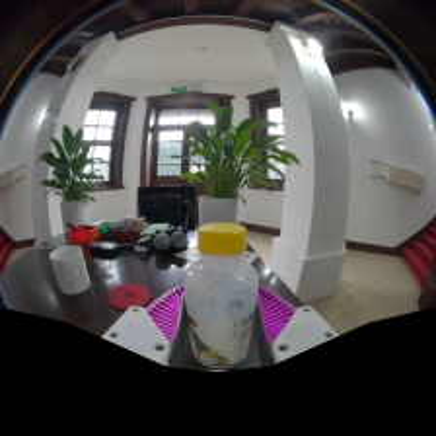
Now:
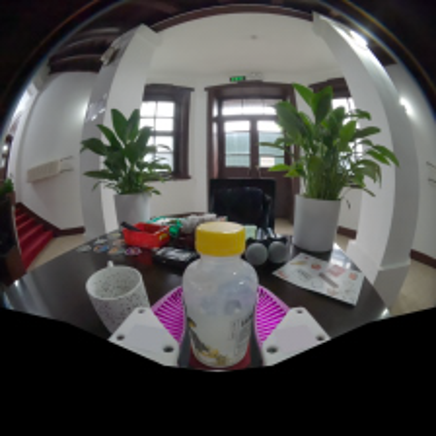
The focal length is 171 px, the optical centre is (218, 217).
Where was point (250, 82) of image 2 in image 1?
[189, 93]
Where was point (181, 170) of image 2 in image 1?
[116, 179]
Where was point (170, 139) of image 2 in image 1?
[108, 148]
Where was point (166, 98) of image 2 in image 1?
[109, 106]
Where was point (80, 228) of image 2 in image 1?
[32, 240]
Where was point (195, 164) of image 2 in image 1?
[129, 173]
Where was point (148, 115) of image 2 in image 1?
[92, 124]
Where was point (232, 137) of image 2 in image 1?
[166, 146]
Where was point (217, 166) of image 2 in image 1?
[149, 175]
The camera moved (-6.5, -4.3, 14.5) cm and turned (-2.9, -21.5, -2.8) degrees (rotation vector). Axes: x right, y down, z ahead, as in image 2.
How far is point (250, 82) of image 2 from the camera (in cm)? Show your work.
Same point in image 1: (189, 93)
Lens distortion: too large to triangulate
Depth ~ 261.2 cm
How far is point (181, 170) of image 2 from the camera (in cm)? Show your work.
Same point in image 1: (116, 179)
Lens distortion: too large to triangulate
Depth ~ 338.5 cm
